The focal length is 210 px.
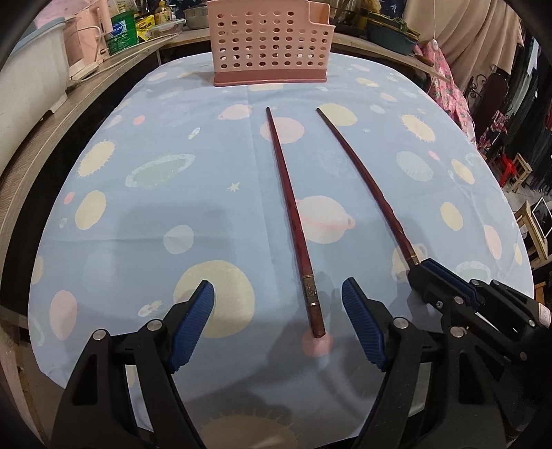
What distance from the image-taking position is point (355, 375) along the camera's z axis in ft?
0.332

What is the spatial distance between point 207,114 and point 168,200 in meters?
0.131

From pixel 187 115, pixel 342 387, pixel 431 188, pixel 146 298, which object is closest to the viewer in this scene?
pixel 342 387

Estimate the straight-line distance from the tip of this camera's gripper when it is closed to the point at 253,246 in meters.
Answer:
0.028

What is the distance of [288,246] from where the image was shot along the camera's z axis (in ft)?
0.475

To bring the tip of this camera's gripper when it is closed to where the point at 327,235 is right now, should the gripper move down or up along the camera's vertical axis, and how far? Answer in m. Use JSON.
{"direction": "up", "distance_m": 0.027}

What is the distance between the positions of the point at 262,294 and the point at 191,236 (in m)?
0.066

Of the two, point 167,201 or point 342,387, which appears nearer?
point 342,387

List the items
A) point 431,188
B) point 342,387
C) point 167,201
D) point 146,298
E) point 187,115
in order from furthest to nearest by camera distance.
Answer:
point 187,115, point 431,188, point 167,201, point 146,298, point 342,387

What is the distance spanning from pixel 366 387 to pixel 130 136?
0.343 metres

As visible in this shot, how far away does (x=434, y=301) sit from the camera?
0.103 metres

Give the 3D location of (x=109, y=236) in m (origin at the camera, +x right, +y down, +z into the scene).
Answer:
(-0.144, 0.010, 0.141)

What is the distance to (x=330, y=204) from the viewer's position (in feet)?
0.537

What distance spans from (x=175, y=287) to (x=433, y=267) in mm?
181

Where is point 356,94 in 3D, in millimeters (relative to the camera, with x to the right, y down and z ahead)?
(126, -204, 272)

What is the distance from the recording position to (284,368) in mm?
105

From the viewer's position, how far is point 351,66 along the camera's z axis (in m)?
0.361

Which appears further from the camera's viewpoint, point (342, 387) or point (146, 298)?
point (146, 298)

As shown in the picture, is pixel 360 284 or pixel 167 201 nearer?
pixel 360 284

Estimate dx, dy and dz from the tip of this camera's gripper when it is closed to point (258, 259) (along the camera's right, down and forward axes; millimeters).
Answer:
(-12, -11, 9)

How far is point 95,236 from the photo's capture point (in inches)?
5.47

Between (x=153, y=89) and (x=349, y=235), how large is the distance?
395 mm

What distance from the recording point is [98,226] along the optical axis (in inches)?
5.68

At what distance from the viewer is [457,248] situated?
0.148m

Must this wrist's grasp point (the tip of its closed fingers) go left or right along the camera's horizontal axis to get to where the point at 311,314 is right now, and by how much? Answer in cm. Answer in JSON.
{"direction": "right", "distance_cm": 2.1}

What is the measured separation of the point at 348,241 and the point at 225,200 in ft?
0.322

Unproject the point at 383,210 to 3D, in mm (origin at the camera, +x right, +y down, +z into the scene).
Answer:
(90, -11, 163)
